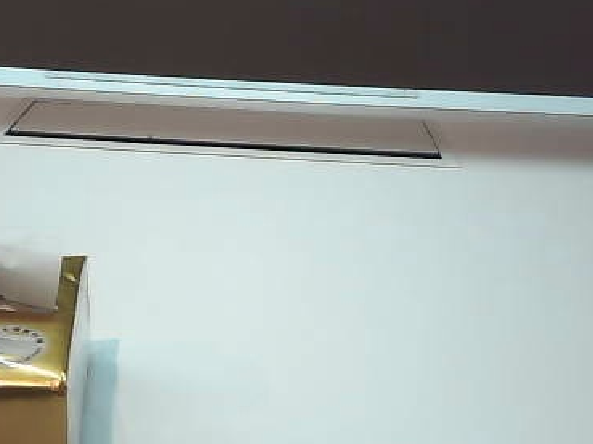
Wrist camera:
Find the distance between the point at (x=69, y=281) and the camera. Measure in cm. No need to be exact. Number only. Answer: 30
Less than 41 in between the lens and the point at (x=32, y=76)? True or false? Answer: True
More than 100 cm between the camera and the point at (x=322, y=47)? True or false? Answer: False
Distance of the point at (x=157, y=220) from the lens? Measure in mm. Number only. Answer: 490
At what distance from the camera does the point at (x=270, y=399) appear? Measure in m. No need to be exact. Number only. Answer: 0.34
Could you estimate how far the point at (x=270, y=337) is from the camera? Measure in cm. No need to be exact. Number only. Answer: 38
